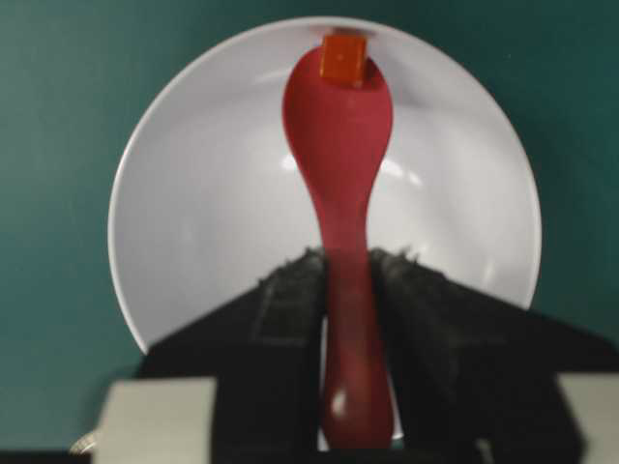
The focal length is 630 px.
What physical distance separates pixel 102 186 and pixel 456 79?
166 millimetres

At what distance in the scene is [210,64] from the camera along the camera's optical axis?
8.87 inches

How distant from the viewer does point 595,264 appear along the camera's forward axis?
28.2 cm

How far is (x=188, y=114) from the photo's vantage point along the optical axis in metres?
0.239

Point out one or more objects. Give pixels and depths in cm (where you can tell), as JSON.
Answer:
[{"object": "white bowl", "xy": [193, 193], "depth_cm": 25.8}, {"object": "glossy red spoon", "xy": [338, 126]}, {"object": "small red-orange block", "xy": [344, 56]}]

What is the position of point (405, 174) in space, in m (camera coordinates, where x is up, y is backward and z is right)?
(0.029, -0.269, 0.043)

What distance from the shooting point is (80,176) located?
0.292 metres

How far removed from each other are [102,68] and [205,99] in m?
0.077

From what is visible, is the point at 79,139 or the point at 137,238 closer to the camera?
the point at 137,238

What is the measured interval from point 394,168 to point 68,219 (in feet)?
0.500

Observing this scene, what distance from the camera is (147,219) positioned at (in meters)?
0.238

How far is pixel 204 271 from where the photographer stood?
0.262 metres

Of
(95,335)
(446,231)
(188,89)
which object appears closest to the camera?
(188,89)

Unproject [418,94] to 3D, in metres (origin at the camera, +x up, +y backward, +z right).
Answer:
(0.056, -0.241, 0.043)

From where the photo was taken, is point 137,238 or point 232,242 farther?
point 232,242

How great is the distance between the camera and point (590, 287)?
0.283 meters

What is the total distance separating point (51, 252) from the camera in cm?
29.5

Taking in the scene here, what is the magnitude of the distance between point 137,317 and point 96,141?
10.3 centimetres
